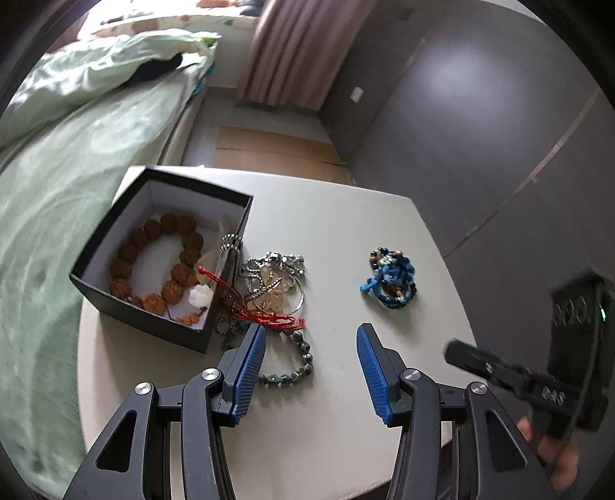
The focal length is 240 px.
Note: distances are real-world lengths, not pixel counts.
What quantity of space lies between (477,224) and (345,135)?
3.091 ft

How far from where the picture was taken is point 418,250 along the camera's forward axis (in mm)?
315

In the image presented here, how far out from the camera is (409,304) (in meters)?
0.258

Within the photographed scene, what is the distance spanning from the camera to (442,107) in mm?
604

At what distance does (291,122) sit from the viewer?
4.390 feet

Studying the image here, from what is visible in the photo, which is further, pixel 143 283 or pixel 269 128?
pixel 269 128

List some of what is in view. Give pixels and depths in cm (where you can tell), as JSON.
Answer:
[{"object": "dark bead bracelet", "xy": [296, 360]}, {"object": "black box", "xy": [162, 262], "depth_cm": 17.5}, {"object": "table", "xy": [346, 215], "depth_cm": 29.8}]

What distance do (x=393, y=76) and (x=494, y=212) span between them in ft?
2.625

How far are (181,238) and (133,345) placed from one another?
10.2cm

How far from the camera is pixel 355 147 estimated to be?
1.119 meters

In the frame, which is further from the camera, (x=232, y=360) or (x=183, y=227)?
(x=183, y=227)

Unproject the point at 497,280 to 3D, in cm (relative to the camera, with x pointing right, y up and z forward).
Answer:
(51.5, -3.4, 49.7)

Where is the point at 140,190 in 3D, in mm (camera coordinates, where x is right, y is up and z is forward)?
(-144, 66, 157)

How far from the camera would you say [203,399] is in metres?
0.060

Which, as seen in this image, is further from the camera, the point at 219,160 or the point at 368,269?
the point at 219,160

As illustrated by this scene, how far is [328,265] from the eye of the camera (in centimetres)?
24.6

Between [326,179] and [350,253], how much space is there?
92.2 cm

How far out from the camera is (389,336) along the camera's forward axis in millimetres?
226
